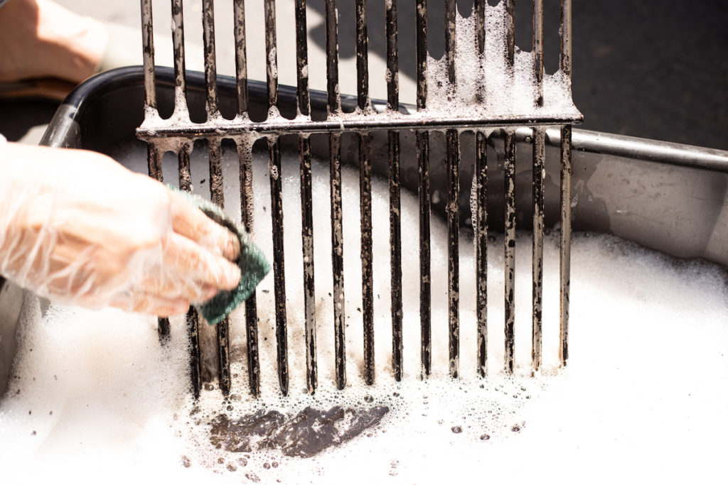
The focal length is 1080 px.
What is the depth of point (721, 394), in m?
0.783
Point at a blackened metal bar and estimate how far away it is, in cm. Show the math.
Pixel: (340, 126)
Edge pixels: (140, 130), (580, 119)
Size in the image = sqrt((580 - 140)^2 + (130 - 119)^2) = 440 px
Physical size ≈ 30.1 cm
Depth = focal length * physical size / size in the image = 1080 * 30.1 / 440 = 73.9 cm
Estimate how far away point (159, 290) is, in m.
0.646
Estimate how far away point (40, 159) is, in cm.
62.3
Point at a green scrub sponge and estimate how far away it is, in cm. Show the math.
Pixel: (244, 262)
Edge pixels: (218, 206), (234, 308)
Size in the image = sqrt((234 - 218)^2 + (308 - 206)^2) = 103 px
Physical size ≈ 6.6 cm
Depth = focal length * physical size / size in the image = 1080 * 6.6 / 103 = 69.2 cm
